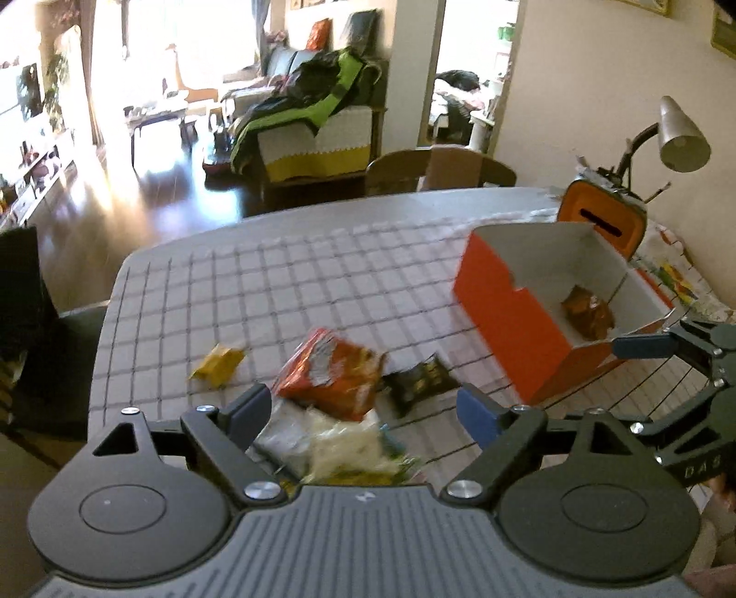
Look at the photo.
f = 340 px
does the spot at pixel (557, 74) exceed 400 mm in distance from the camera yes
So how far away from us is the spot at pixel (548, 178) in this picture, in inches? It's 42.5 in away.
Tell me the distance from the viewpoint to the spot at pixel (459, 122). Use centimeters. The camera is 305.8 cm from the spot at pixel (459, 122).
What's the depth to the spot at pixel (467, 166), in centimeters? 85.3 cm from the camera.
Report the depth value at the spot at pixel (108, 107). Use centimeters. Depth: 270.0 cm.
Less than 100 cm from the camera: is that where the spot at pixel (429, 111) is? no
